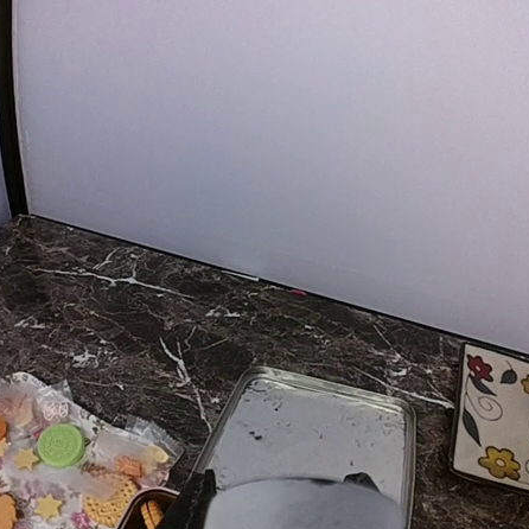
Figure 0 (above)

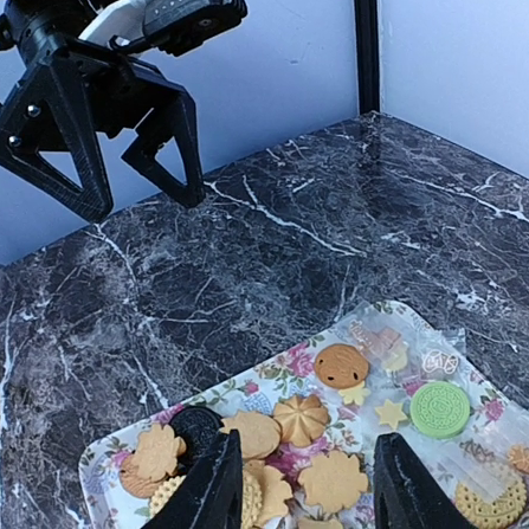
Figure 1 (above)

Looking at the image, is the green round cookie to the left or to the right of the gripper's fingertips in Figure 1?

Right

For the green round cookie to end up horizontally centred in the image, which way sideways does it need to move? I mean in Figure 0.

Right

